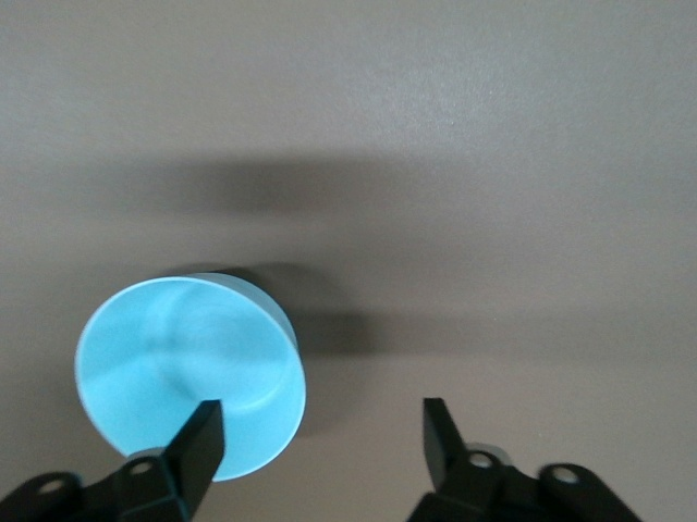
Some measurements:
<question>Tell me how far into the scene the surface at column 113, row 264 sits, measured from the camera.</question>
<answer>approximately 10 inches</answer>
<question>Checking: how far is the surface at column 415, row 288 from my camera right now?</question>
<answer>approximately 10 inches</answer>
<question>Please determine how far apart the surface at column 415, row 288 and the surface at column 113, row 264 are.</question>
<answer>approximately 7 inches</answer>
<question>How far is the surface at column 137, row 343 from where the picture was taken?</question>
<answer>approximately 10 inches</answer>
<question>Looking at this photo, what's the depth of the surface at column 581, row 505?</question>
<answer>approximately 4 inches</answer>
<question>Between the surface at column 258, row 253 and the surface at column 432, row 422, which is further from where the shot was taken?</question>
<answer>the surface at column 258, row 253</answer>
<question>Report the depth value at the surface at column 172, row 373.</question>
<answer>approximately 11 inches</answer>
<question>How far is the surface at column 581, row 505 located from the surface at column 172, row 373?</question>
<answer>approximately 10 inches</answer>
